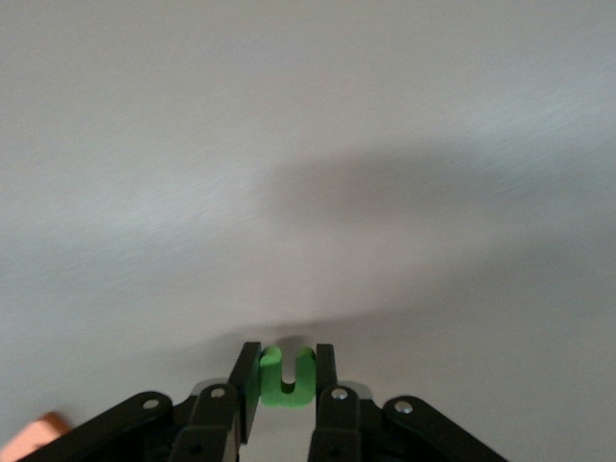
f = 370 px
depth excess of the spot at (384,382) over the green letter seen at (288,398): 0.031 m
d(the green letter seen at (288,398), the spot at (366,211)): 0.084 m
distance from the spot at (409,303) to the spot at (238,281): 0.079 m
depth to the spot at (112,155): 0.166 m
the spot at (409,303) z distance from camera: 0.170 m
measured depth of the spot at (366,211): 0.166 m
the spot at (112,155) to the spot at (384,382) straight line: 0.162 m
